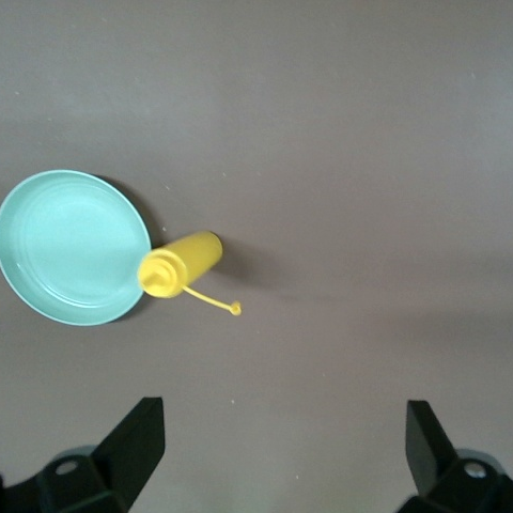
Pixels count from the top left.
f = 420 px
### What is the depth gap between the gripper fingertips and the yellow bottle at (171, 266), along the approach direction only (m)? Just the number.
0.22

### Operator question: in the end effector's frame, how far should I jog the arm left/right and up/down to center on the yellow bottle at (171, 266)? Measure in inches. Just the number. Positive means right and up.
-5, 1

